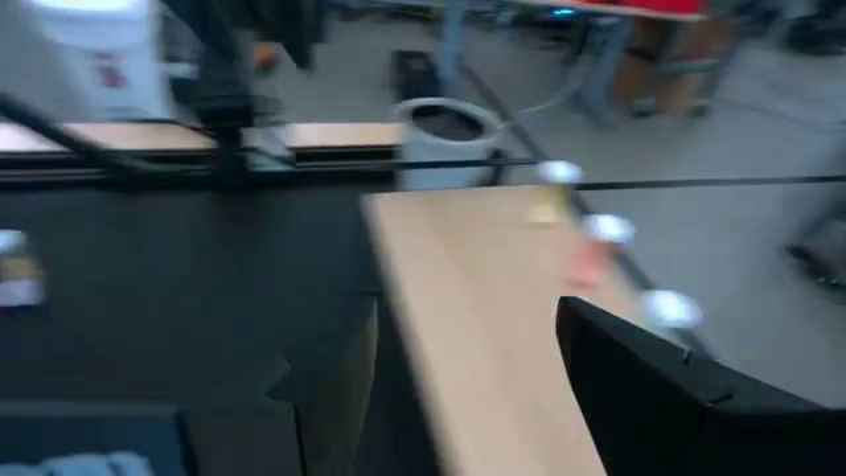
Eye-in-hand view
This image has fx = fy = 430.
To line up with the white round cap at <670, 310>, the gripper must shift right.
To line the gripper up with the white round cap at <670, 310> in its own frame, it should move 14.7 cm right and 8.2 cm down.
